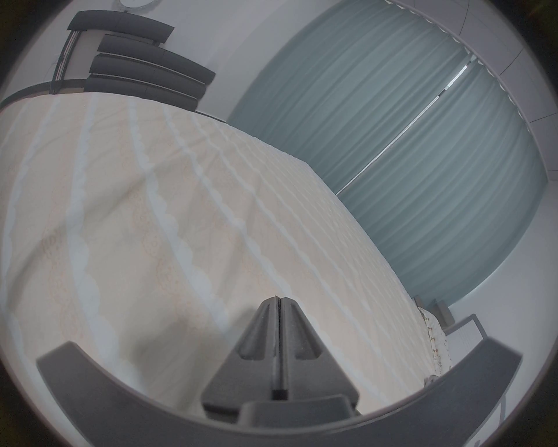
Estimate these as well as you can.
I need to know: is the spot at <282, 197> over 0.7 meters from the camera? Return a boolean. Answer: false
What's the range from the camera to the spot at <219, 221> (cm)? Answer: 16.5 centimeters
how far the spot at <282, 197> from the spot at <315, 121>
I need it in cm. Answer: 137.2 centimeters
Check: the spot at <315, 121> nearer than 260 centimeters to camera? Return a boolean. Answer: true
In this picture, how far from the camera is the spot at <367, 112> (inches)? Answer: 40.2 inches
